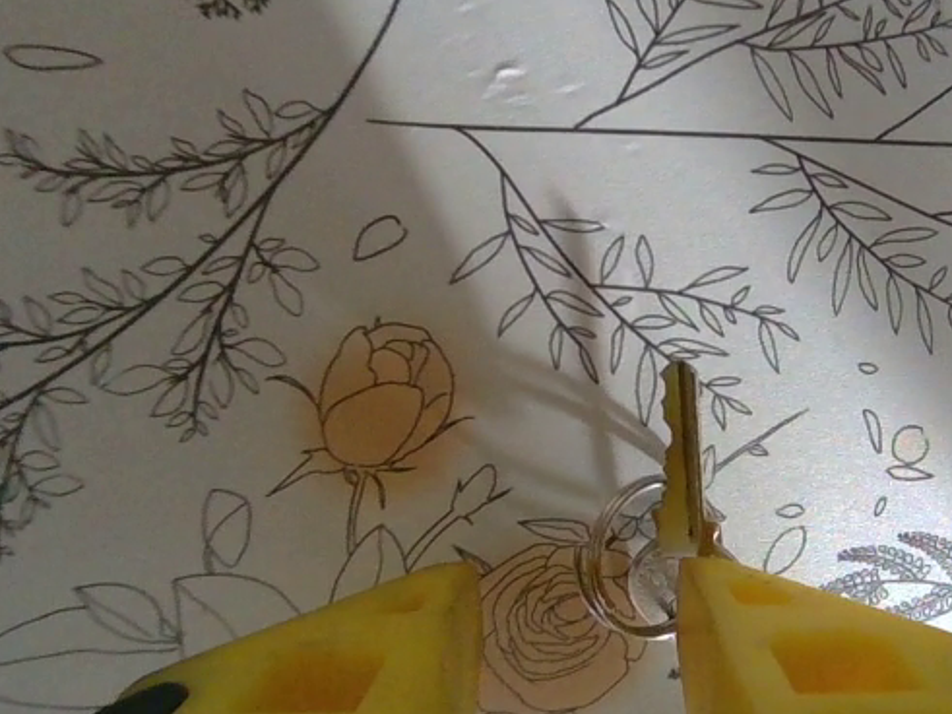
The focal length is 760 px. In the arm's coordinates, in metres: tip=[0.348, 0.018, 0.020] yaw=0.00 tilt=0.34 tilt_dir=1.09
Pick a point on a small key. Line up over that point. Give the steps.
Small key: at (679, 427)
Where the gripper would land: (570, 566)
Offset right in the picture ~ 0.016 m
Offset up in the picture ~ 0.019 m
Picture right, in the arm's axes = (cos(yaw), sin(yaw)) = (cos(0.00), sin(0.00)) = (1.000, 0.000)
Picture up, in the arm's axes = (-sin(yaw), cos(yaw)) = (0.000, 1.000)
Move = offset right * picture right + offset up * picture up = 0.016 * (1.000, 0.000) + 0.019 * (0.000, 1.000) = (0.016, 0.019) m
Goal = tip + move = (0.348, 0.018) + (0.016, 0.019) = (0.364, 0.037) m
Length of the move = sqrt(0.016**2 + 0.019**2) = 0.025 m
Lined up before the move (within 0.02 m)? 0.025 >= 0.02, so no
